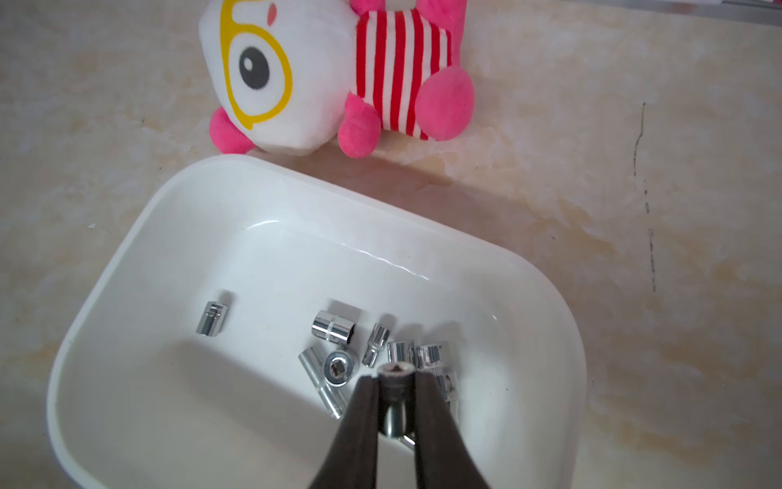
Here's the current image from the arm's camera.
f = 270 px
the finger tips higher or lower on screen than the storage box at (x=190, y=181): lower
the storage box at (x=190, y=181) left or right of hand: left
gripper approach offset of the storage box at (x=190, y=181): 10 cm
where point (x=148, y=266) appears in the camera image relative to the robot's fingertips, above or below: above
